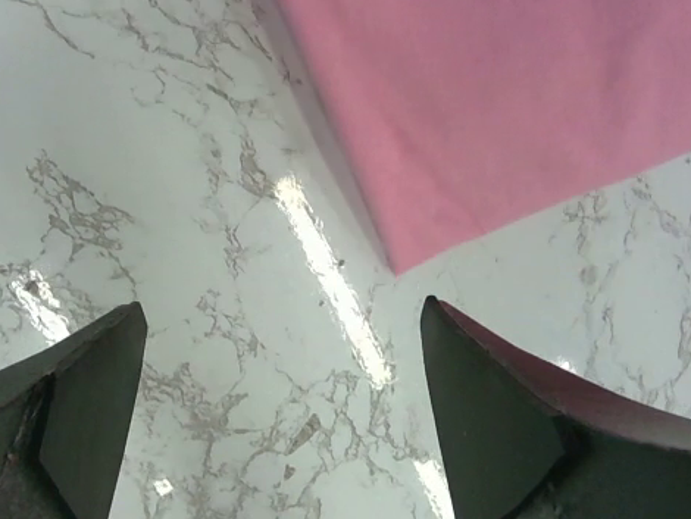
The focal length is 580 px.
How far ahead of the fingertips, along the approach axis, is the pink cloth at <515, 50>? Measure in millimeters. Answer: 156 millimeters
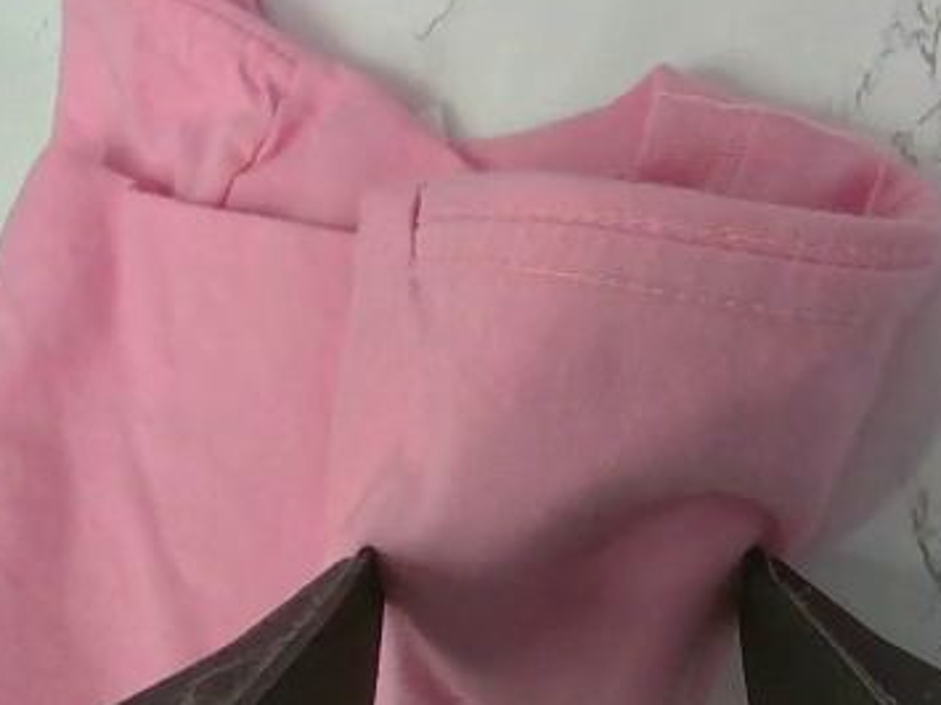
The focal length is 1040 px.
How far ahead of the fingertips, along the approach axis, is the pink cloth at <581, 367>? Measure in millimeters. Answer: 19 millimeters
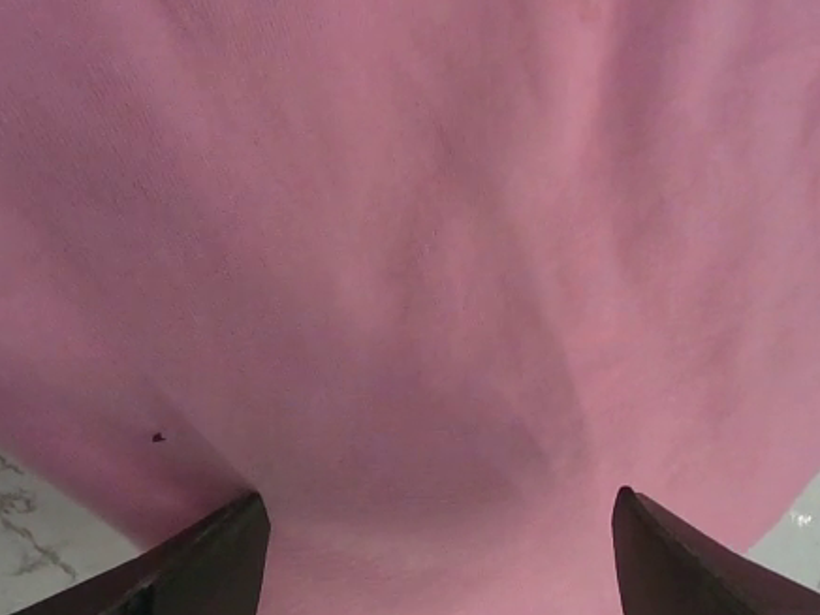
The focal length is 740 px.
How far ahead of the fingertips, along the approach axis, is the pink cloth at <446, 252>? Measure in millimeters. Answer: 41 millimeters
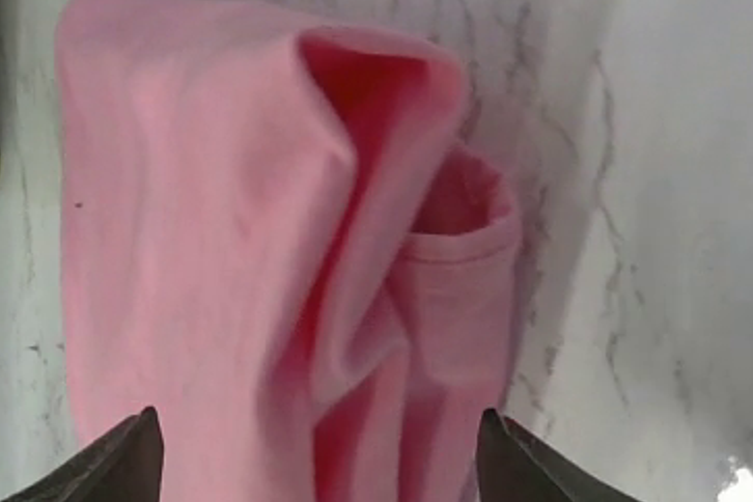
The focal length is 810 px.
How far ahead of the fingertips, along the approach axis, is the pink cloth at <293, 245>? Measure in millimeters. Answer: 36 millimeters
